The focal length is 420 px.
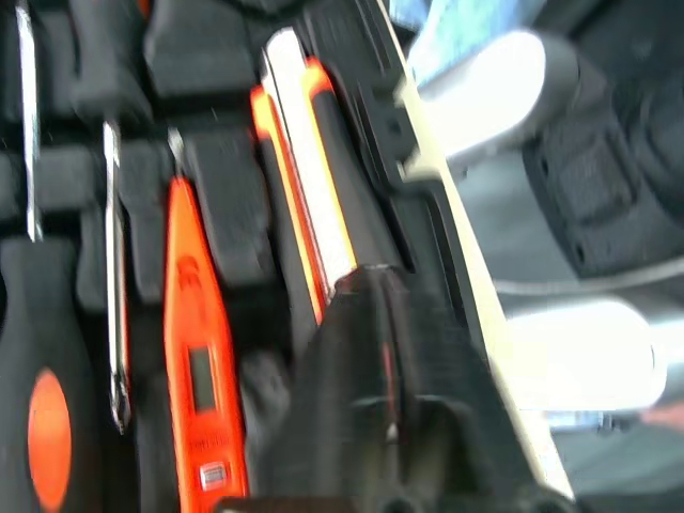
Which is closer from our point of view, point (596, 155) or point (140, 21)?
point (140, 21)

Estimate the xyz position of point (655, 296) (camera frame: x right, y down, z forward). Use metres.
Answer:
(0.204, 0.025, 0.273)

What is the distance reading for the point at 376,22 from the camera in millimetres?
155

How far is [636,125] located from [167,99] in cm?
28.8

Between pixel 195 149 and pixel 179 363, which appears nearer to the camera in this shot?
pixel 179 363

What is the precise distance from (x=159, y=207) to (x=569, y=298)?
28.6 centimetres

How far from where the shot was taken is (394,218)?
0.131 meters

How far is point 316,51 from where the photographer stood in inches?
5.96

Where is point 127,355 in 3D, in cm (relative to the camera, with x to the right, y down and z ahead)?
(-5.9, 2.6, 11.5)

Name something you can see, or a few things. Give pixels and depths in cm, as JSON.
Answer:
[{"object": "slim orange tester screwdriver", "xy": [198, 341], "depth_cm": 11.3}]

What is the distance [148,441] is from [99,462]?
1.1cm

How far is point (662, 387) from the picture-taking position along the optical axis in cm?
25.9

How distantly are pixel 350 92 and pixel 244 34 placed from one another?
0.044 metres

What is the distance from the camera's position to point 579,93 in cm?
32.5

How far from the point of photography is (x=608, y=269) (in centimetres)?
29.0

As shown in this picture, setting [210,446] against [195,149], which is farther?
[195,149]

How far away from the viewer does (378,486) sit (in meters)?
0.060

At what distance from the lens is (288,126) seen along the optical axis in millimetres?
140
